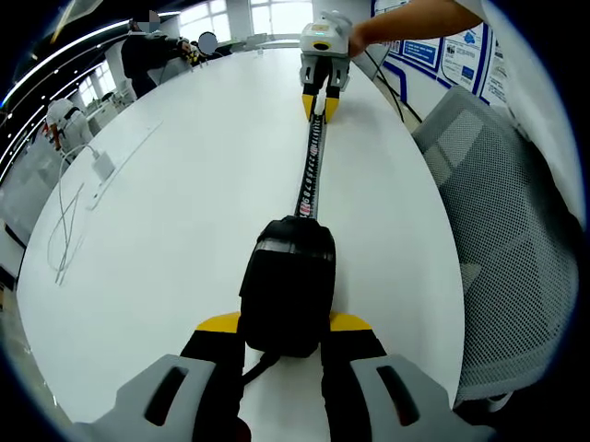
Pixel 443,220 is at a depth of 8 inches.
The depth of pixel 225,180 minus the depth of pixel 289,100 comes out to -6 inches.
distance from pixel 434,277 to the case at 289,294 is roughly 7 inches
